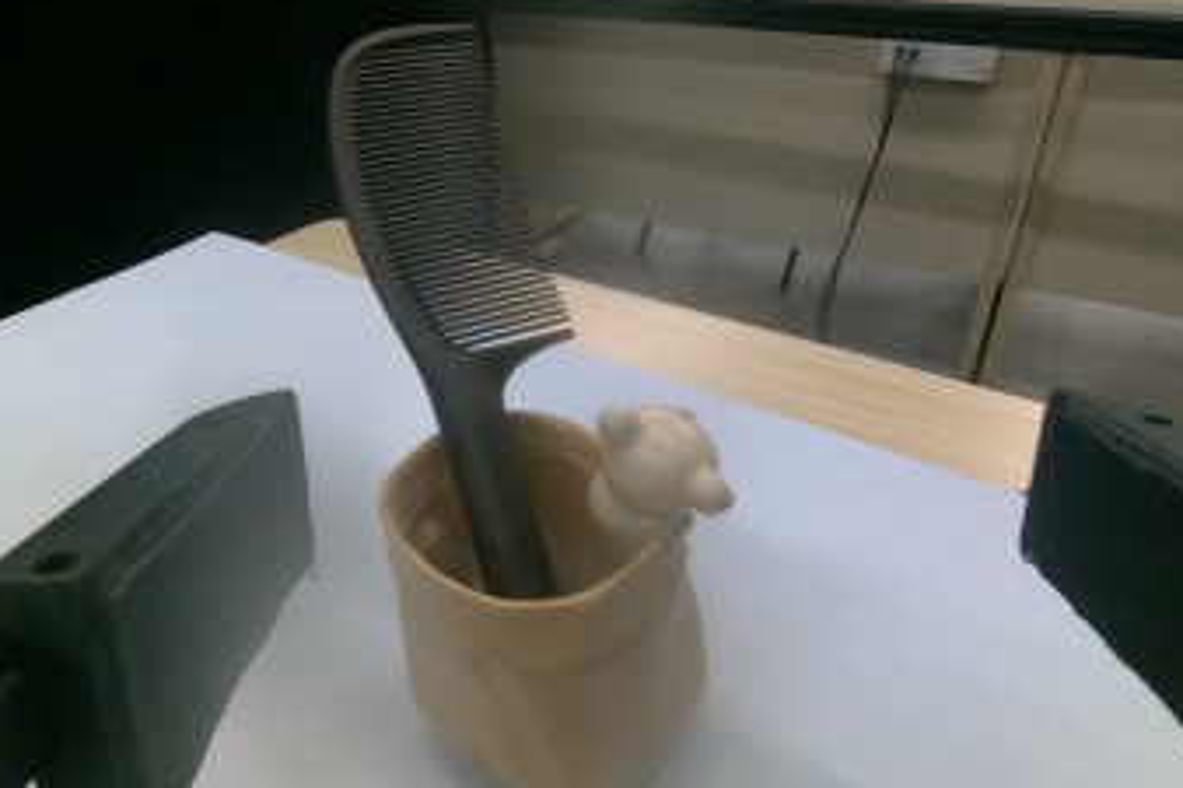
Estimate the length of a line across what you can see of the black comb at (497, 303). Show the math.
Actual size ≈ 4.6 cm
Endpoints: (399, 334), (556, 285)
Size in the image = √((556 - 399)² + (334 - 285)²) = 164 px
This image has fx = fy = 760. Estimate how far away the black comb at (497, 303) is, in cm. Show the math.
Distance from the camera = focal length × actual size / size in the image = 760 × 4.6 / 164 = 21.3 cm
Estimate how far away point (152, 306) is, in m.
0.45
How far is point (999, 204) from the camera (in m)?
1.26
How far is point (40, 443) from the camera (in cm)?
34.1
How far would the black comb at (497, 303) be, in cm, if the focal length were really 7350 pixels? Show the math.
Distance from the camera = focal length × actual size / size in the image = 7350 × 4.6 / 164 = 206.2 cm
